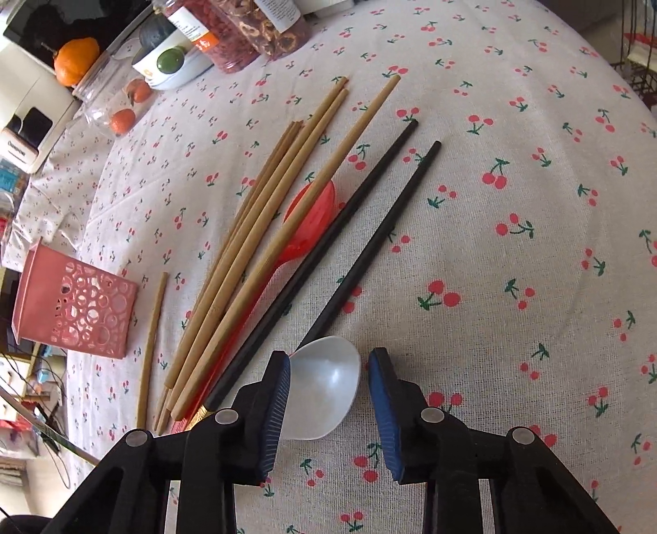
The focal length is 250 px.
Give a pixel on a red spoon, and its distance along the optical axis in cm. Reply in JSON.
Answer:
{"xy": [308, 222], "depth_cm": 15.3}

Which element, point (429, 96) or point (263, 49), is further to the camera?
point (263, 49)

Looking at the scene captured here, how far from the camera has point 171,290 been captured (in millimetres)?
199

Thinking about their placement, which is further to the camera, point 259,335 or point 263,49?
point 263,49

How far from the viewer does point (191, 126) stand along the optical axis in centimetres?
26.1

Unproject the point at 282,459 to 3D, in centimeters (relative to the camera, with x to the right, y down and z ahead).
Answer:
(-2.3, 9.0, 12.8)

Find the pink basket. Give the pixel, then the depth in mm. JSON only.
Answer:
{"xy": [78, 308], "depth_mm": 170}

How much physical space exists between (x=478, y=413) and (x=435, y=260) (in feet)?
0.223

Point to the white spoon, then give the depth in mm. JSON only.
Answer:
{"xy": [325, 386], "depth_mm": 126}

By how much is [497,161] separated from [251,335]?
0.155 metres

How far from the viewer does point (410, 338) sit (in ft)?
0.401

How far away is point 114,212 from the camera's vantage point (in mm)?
291

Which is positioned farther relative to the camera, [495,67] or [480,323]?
[495,67]

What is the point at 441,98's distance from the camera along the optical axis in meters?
0.149

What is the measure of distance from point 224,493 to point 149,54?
0.409 meters

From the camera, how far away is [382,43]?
0.184m

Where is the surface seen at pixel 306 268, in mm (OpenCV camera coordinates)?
(-12, -4, 151)

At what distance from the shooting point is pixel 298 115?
0.195m

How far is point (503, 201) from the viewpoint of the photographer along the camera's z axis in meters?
0.119

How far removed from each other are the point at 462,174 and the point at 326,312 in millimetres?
94
